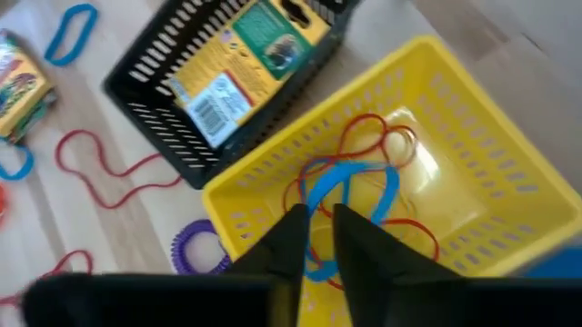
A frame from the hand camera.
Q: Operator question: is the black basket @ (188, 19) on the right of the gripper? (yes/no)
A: No.
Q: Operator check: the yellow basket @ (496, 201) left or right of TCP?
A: Right.
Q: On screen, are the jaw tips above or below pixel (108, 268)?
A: Above.
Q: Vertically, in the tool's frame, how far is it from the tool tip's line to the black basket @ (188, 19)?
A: Up 3.1 inches.
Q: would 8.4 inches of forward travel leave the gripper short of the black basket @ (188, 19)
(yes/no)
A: No.
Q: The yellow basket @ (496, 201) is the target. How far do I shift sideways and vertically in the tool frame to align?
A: Right 4.2 inches, down 0.9 inches.
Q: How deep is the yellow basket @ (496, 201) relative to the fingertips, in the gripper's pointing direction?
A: 2.2 inches.
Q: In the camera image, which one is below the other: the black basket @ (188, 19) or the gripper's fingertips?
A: The gripper's fingertips.
